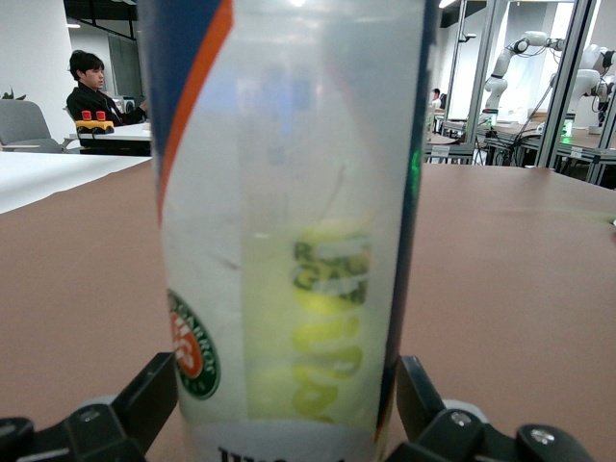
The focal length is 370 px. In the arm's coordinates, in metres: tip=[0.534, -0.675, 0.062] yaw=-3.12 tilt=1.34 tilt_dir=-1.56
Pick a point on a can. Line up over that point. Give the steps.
Can: pixel (290, 192)
Going straight down, the gripper lands: below the image
Gap right in the image ≈ 0.003 m
Gap up in the image ≈ -0.047 m, ignoring height (the point only appears above the landing spot because of the viewpoint)
Image right, in the arm's axes = (cos(yaw), sin(yaw)) = (cos(-3.12), sin(-3.12)) = (-1.000, -0.022)
Image up, in the arm's axes = (-sin(yaw), cos(yaw)) = (0.022, -1.000)
Move = gap right × image right + gap up × image up = 0.003 × (-1.000, -0.022) + (-0.047) × (0.022, -1.000) = (-0.004, 0.047) m
New position = tip + move = (0.534, -0.675) + (-0.004, 0.047) = (0.530, -0.628) m
Length of the move = √((-0.004)² + 0.047²) = 0.047 m
Lined up to begin with (within 0.02 m)? 0.047 ≥ 0.02, so no
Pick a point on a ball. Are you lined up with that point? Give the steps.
Ball: pixel (327, 328)
Going straight down, the gripper lands: below the image
Gap right in the image ≈ 0.013 m
Gap up in the image ≈ -0.048 m, ignoring height (the point only appears above the landing spot because of the viewpoint)
Image right, in the arm's axes = (cos(yaw), sin(yaw)) = (cos(-3.12), sin(-3.12)) = (-1.000, -0.022)
Image up, in the arm's axes = (-sin(yaw), cos(yaw)) = (0.022, -1.000)
Move = gap right × image right + gap up × image up = 0.013 × (-1.000, -0.022) + (-0.048) × (0.022, -1.000) = (-0.014, 0.048) m
New position = tip + move = (0.534, -0.675) + (-0.014, 0.048) = (0.520, -0.627) m
Length of the move = √((-0.014)² + 0.048²) = 0.050 m
Lined up (within 0.02 m)? 0.050 ≥ 0.02, so no
